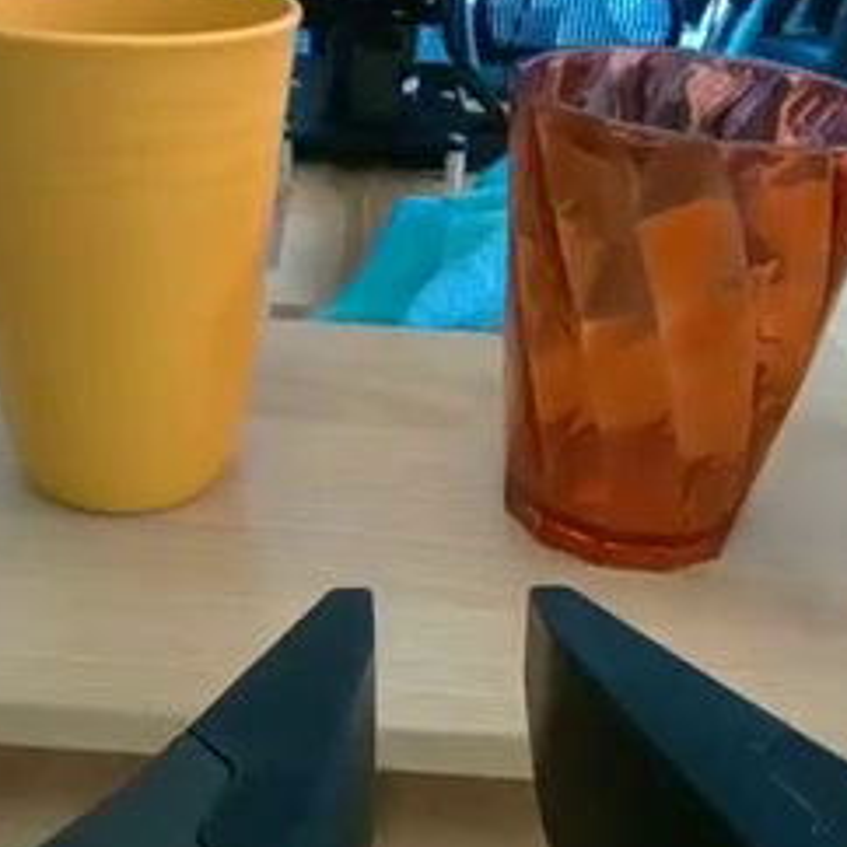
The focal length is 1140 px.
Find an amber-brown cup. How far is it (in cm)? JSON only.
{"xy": [705, 162], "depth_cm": 22.5}
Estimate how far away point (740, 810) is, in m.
0.06
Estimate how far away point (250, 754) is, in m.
0.07
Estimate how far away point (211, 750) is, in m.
0.07
